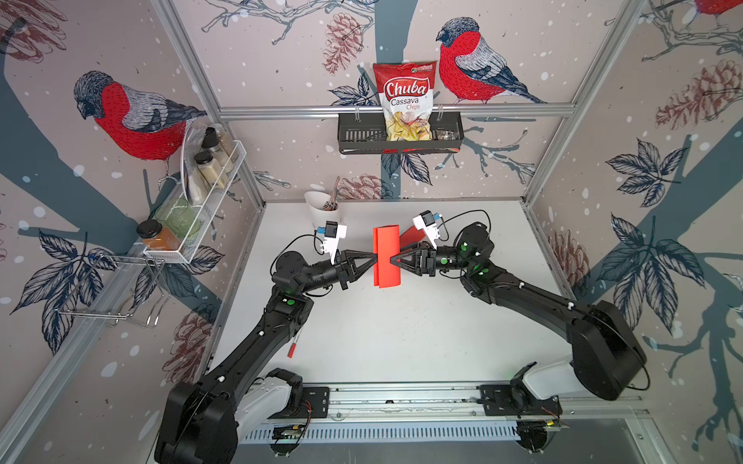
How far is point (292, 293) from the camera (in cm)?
60.0
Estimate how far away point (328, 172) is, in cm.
117.8
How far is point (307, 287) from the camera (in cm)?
62.8
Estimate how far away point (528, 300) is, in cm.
53.3
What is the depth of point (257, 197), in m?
1.23
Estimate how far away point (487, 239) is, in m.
0.61
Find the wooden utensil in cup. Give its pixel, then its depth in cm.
(329, 205), 111.1 cm
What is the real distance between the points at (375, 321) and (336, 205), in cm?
46.1
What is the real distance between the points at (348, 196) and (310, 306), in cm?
71.7
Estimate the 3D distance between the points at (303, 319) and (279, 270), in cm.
12.5
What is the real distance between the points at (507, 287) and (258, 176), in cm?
104.0
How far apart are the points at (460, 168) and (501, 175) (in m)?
0.19
